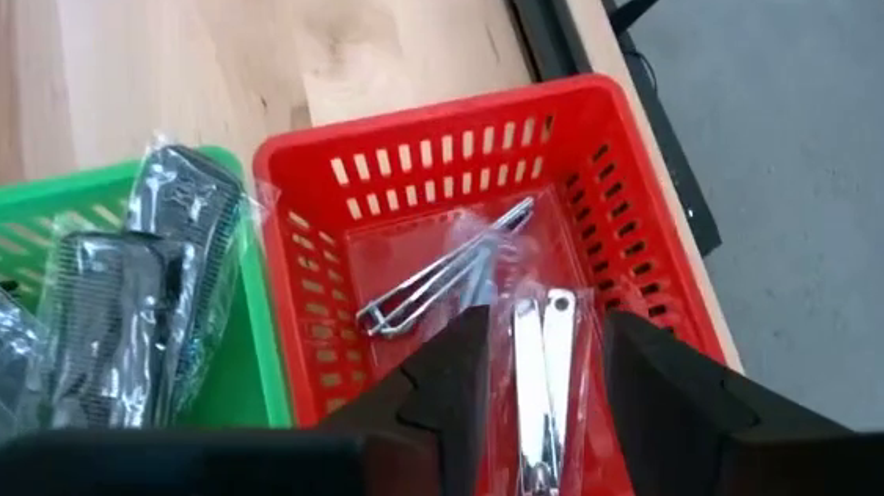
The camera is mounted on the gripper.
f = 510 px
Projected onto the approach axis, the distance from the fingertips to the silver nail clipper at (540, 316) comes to 73 millimetres.
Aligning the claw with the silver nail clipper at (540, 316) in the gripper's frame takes 5 millimetres to the right and 39 millimetres down.
